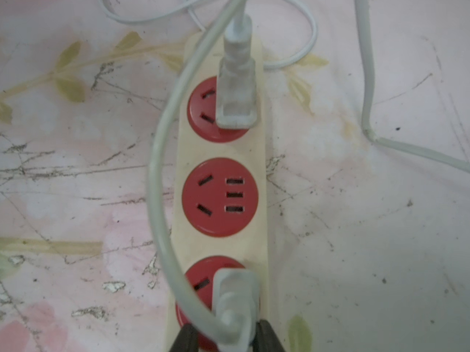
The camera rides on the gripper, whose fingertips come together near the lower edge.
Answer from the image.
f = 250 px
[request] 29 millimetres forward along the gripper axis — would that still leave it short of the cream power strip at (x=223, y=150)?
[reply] Yes.
